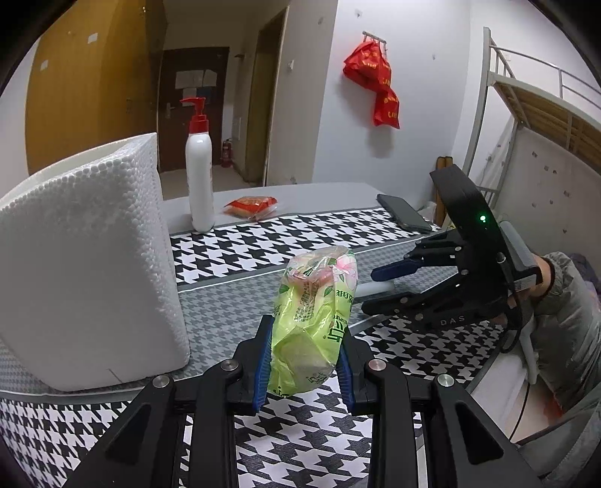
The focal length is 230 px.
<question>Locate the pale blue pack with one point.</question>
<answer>I can't tell, because I don't see any pale blue pack.</answer>
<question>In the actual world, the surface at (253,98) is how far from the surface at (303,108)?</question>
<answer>about 133 centimeters</answer>
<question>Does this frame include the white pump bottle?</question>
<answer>yes</answer>
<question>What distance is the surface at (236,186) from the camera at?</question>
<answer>about 265 centimeters</answer>
